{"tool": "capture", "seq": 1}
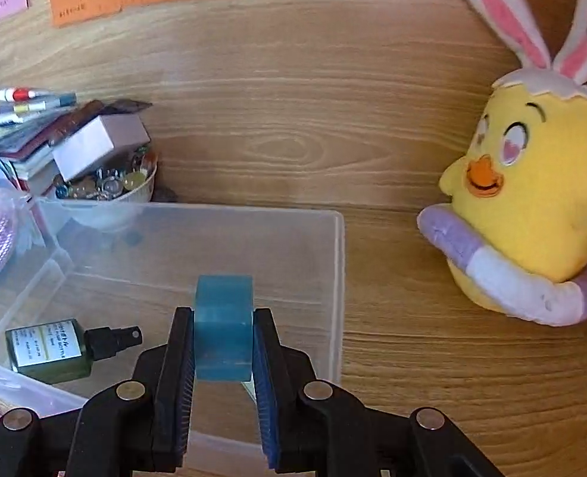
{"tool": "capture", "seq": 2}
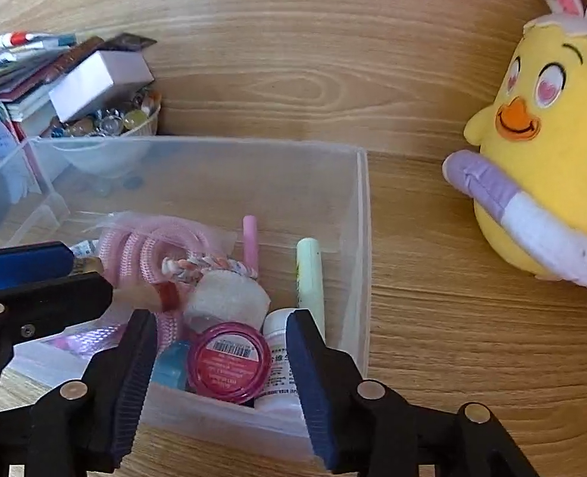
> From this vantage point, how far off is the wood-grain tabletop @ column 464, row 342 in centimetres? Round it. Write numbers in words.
Twenty centimetres.
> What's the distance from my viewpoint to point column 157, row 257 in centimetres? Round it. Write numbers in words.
Twenty centimetres.
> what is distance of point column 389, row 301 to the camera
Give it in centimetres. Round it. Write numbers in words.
Twenty-three centimetres.
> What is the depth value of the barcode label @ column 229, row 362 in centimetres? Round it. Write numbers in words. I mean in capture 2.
Fourteen centimetres.
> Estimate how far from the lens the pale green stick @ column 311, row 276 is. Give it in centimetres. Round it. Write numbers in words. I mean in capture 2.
Twenty-two centimetres.
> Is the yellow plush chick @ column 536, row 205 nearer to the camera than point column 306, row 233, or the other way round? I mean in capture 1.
The yellow plush chick @ column 536, row 205.
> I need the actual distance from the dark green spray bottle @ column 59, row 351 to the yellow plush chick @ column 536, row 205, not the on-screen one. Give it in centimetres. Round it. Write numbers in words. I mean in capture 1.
Thirty centimetres.
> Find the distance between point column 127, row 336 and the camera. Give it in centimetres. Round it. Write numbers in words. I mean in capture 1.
Twenty-two centimetres.
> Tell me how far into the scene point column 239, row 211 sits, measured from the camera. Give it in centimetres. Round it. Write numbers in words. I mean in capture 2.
Twenty-six centimetres.
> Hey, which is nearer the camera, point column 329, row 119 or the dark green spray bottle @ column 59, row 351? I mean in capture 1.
The dark green spray bottle @ column 59, row 351.
